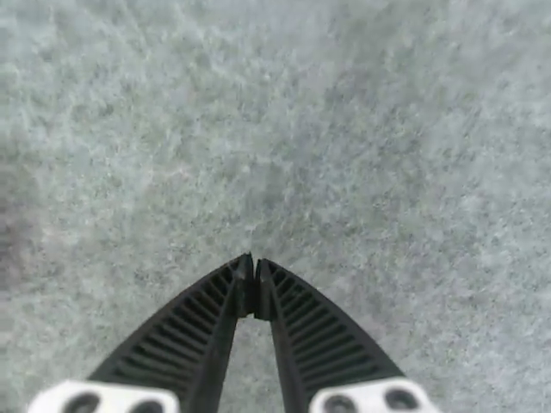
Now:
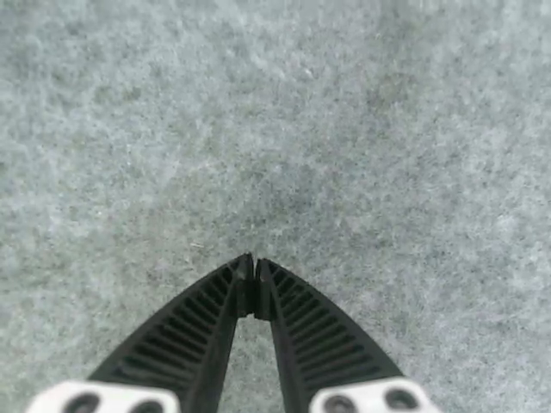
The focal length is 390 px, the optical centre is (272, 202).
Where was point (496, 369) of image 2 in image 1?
[470, 341]
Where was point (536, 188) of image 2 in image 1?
[496, 166]
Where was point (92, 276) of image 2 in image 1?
[84, 280]
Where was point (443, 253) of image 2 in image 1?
[411, 235]
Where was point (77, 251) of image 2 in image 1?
[69, 258]
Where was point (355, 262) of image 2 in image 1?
[328, 250]
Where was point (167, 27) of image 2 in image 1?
[132, 45]
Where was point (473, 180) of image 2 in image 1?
[434, 164]
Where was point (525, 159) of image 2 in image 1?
[484, 140]
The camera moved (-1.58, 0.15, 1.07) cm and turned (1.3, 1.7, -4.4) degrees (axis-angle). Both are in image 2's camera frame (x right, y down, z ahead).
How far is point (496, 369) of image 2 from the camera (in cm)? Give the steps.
In image 1: (470, 341)
Lens distortion: small
Corrected for the turn = (470, 341) rotated by (-1.3, -1.7, 4.4) degrees = (446, 363)
Shift in x = 446 - 496 = -50 px
Pixels from centre = 446 - 272 = 174 px
Depth = (focal length * move right - pixels from centre * move ahead) / shift = (390 * (-1.58) - 174 * 1.07) / (-50) = (-616.2 - 186.18) / (-50) = -802.38 / (-50) = 16.0 cm
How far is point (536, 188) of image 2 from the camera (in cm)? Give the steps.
In image 1: (496, 166)
Lens distortion: small
Corrected for the turn = (496, 166) rotated by (-1.3, -1.7, 4.4) degrees = (482, 192)
Shift in x = 482 - 536 = -54 px
Pixels from centre = 482 - 272 = 210 px
Depth = (focal length * move right - pixels from centre * move ahead) / shift = (390 * (-1.58) - 210 * 1.07) / (-54) = (-616.2 - 224.7) / (-54) = -840.9 / (-54) = 15.6 cm
